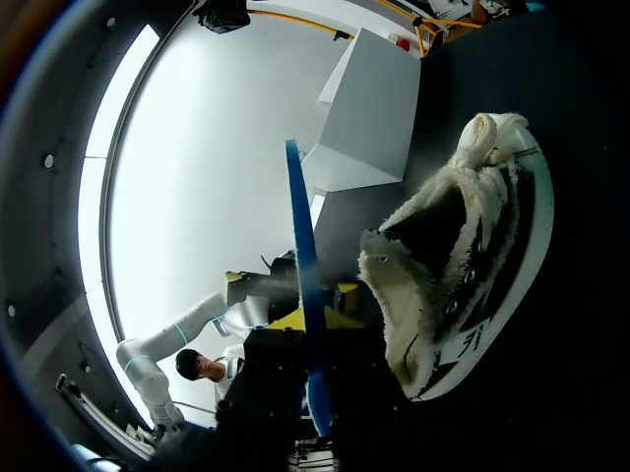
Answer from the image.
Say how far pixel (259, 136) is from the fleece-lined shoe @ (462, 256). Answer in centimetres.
I'd say 151.6 centimetres.
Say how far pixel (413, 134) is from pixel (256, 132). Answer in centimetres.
I'd say 132.3 centimetres.
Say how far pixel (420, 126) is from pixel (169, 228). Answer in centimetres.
I'd say 171.1 centimetres.
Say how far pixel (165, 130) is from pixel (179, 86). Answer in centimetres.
I'd say 40.1 centimetres.
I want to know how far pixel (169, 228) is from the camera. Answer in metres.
The depth is 1.339 metres.
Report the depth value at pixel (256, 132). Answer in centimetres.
It's roughly 131.5 centimetres from the lens.
